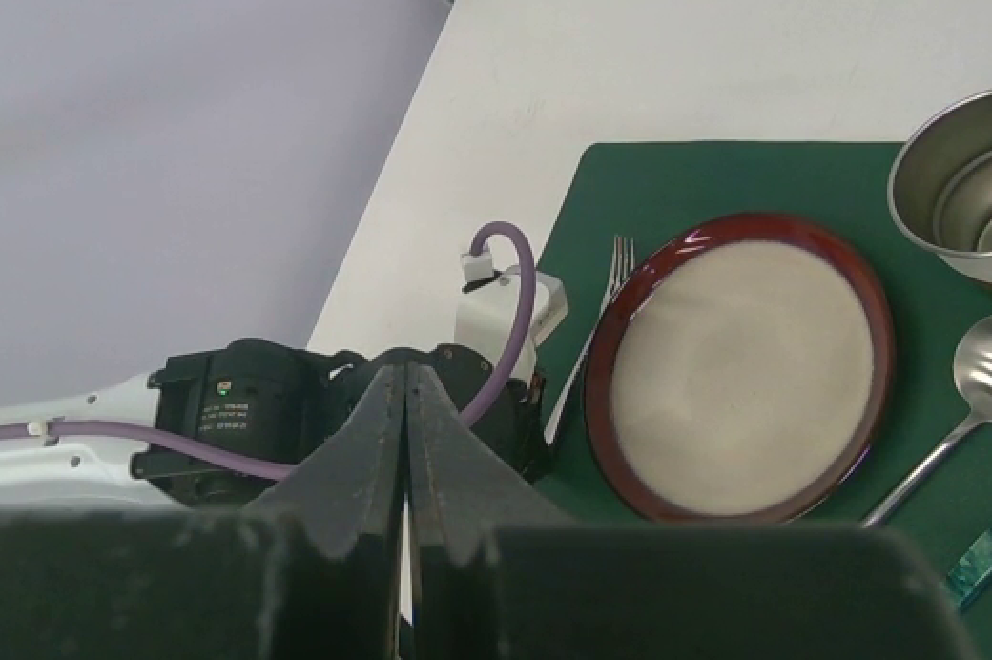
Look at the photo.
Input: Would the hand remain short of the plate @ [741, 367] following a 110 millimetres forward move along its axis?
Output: yes
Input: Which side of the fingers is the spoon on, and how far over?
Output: right by 262 millimetres
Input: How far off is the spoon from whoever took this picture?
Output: about 333 millimetres
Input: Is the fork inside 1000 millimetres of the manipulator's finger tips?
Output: yes
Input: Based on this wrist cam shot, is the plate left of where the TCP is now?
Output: no
